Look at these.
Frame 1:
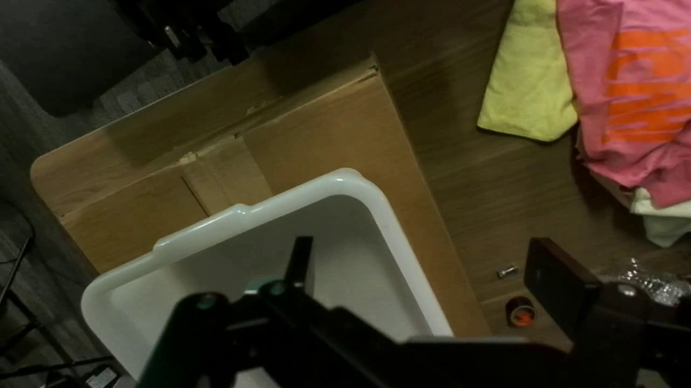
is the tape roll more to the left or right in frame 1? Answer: right
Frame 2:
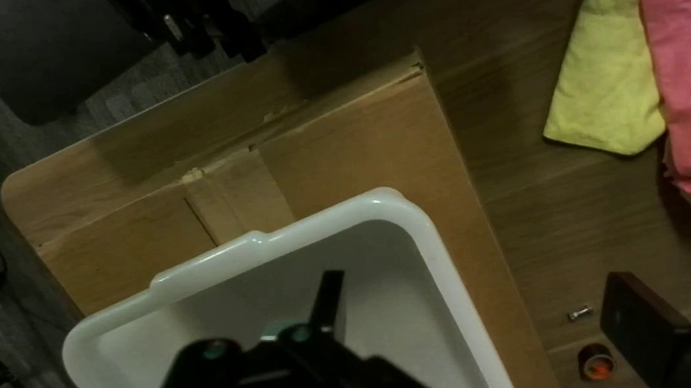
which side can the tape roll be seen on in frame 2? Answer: right
